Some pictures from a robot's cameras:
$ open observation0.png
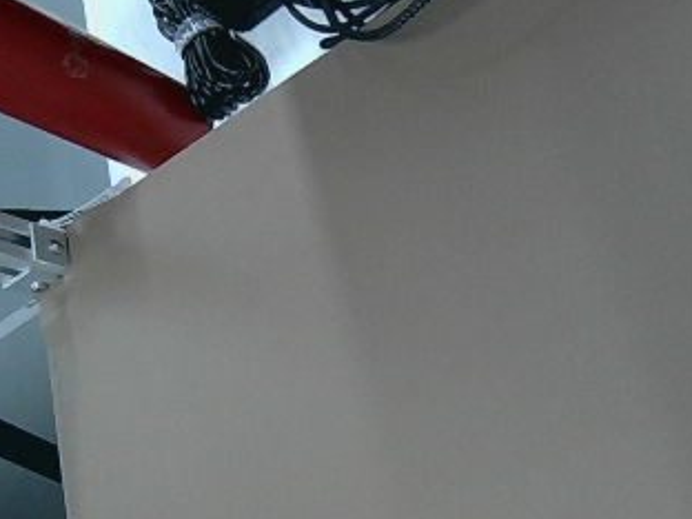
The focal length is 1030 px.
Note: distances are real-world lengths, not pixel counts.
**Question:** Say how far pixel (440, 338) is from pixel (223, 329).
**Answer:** about 14.8 cm

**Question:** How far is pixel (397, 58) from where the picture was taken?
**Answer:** about 51.9 cm

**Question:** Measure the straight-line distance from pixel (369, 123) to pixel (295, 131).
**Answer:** about 5.2 cm

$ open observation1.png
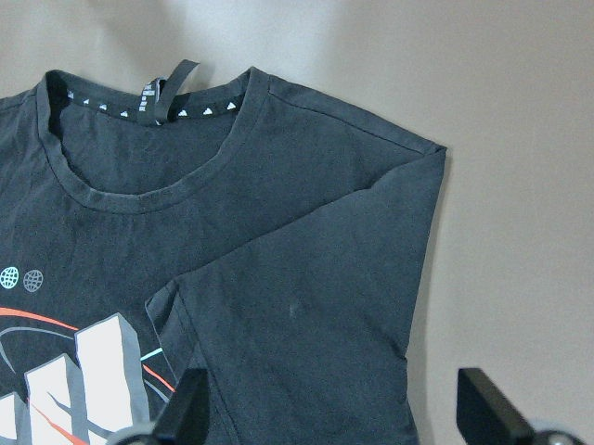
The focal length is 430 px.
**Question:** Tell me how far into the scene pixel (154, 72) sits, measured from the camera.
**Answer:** about 37.4 cm

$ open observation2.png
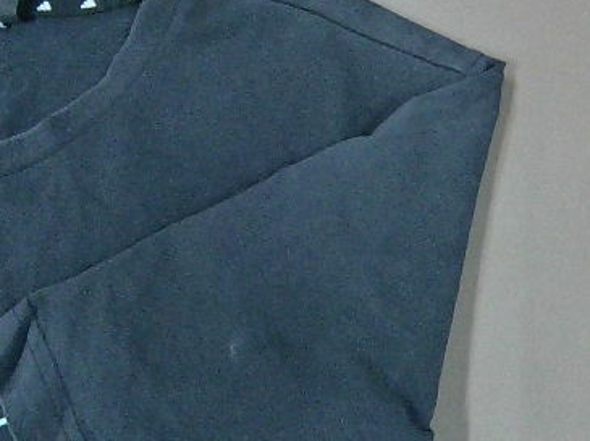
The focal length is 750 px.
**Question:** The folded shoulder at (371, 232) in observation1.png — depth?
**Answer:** about 28.7 cm

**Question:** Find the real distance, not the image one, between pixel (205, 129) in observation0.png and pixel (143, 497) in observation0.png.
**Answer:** about 23.4 cm

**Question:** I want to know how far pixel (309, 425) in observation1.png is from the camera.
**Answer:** about 26.7 cm

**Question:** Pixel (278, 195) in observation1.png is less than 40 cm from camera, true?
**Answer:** yes

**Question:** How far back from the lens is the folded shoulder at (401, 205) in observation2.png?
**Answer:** about 28.4 cm

